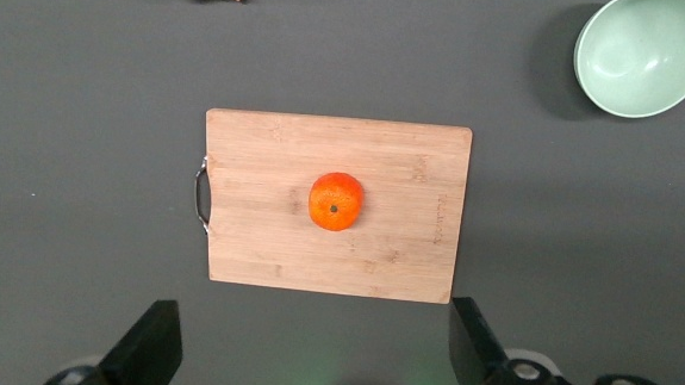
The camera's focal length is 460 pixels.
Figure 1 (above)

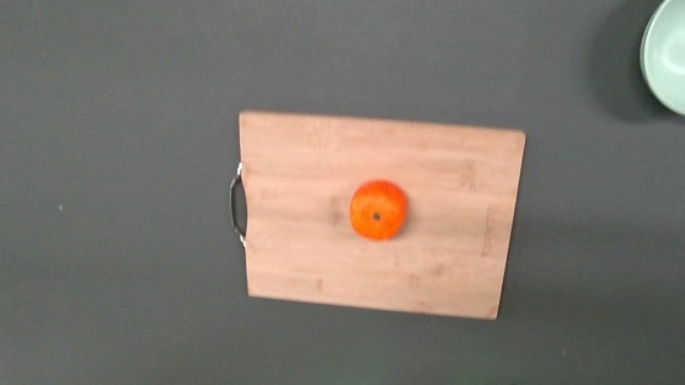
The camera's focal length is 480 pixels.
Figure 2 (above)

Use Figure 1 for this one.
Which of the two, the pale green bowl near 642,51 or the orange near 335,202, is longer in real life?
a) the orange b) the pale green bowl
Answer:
b) the pale green bowl
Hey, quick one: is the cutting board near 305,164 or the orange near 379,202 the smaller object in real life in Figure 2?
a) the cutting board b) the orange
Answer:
b) the orange
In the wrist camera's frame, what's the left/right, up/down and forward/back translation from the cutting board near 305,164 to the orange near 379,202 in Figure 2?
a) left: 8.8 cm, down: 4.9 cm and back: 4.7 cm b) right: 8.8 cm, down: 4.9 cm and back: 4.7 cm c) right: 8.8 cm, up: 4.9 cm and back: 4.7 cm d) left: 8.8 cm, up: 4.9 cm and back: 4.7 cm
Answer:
b) right: 8.8 cm, down: 4.9 cm and back: 4.7 cm
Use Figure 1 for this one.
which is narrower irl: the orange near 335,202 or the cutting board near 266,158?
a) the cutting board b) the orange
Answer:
b) the orange
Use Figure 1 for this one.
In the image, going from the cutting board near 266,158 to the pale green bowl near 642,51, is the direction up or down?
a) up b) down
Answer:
a) up
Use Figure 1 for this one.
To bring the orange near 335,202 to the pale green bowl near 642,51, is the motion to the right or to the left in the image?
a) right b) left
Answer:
a) right
